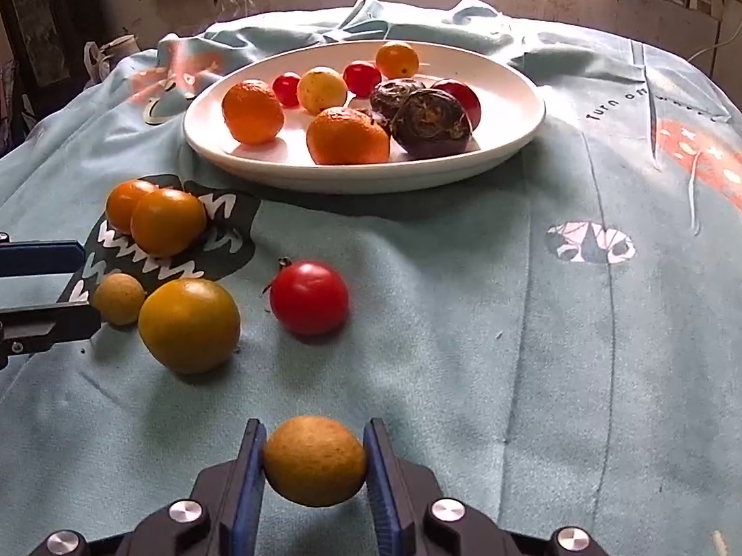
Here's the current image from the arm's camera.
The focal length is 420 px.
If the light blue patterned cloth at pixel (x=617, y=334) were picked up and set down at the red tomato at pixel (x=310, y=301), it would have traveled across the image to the left.
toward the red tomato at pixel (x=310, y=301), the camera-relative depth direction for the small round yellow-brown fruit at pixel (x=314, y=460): farther
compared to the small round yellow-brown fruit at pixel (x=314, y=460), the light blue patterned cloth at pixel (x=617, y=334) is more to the right in this shot.
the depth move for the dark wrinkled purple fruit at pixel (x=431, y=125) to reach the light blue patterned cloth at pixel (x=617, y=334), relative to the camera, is closer
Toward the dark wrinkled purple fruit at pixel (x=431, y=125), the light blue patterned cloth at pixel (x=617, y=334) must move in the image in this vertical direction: up.
